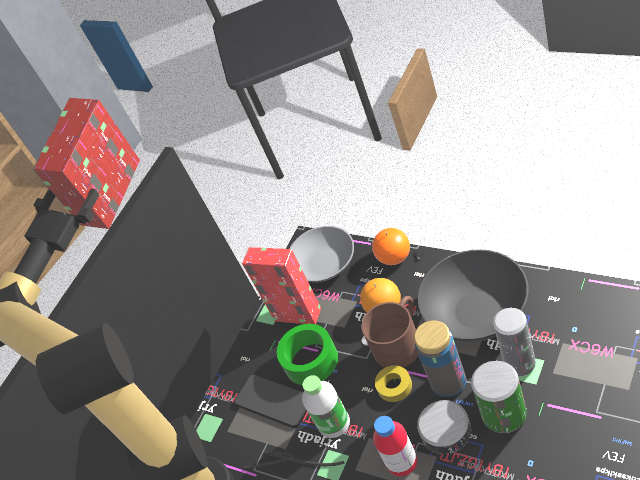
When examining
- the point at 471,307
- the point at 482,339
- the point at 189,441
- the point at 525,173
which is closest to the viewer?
the point at 189,441

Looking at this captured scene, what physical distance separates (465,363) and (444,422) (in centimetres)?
14.0

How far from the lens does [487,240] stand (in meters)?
2.89

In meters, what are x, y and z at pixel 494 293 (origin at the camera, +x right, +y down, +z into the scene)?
(0.318, 0.097, 1.683)

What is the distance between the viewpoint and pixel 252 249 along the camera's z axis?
167.9 centimetres

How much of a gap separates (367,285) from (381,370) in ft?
0.54

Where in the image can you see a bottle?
(394, 446)

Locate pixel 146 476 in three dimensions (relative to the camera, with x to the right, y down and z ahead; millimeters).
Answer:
(-270, 368, 1439)

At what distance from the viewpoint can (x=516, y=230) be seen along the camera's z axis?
2881mm

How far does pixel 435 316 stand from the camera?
166.9cm

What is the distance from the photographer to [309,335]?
1714 millimetres

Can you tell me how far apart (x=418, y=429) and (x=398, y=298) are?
270 millimetres

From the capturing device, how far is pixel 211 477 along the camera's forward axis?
1.55m

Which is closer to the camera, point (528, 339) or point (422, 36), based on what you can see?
point (528, 339)

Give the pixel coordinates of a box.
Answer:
(282,285)

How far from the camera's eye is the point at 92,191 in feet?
5.54

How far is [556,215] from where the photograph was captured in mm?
2872

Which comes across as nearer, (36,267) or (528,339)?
(528,339)

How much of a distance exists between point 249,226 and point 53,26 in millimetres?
983
